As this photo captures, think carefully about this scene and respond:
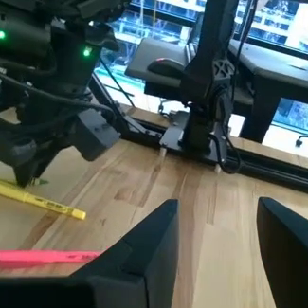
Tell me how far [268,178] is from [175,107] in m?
0.356

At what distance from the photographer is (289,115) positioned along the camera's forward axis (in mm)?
3373

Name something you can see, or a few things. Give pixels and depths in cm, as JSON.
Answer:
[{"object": "yellow pen", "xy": [31, 197], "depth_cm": 39.5}]

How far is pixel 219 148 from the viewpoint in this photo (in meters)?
0.561

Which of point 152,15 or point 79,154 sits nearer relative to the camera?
point 79,154

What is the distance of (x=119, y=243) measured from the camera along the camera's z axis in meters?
0.074

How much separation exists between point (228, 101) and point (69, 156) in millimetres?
285

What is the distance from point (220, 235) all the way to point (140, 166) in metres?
0.184

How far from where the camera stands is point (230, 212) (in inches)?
17.90

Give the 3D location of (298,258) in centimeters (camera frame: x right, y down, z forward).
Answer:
(3.3, 2.4, 6.7)

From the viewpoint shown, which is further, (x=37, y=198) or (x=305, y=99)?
(x=305, y=99)

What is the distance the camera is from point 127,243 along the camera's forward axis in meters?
0.073

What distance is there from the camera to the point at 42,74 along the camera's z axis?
0.326 m

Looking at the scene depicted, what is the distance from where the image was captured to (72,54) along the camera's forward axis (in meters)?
0.328

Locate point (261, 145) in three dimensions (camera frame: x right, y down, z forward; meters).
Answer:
(0.254, -0.020, 0.706)

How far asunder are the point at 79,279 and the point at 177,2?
11.703ft

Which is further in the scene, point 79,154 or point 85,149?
point 79,154

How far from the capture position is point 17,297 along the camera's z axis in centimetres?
3.8
